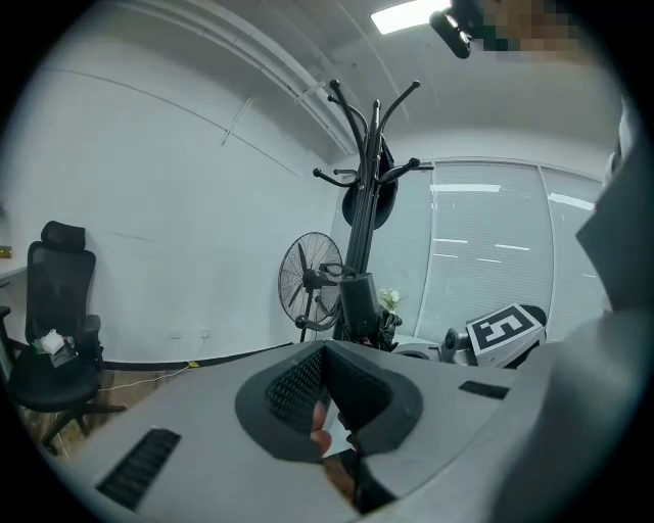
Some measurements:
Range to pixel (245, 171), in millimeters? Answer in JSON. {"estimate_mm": 1250}
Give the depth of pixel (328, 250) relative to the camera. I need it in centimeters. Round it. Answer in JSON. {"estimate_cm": 122}
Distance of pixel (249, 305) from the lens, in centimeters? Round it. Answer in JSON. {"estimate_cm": 146}
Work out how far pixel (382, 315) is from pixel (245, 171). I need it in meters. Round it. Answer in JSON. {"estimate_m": 1.67}
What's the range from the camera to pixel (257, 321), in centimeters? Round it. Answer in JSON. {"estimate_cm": 154}
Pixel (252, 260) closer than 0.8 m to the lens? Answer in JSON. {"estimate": false}
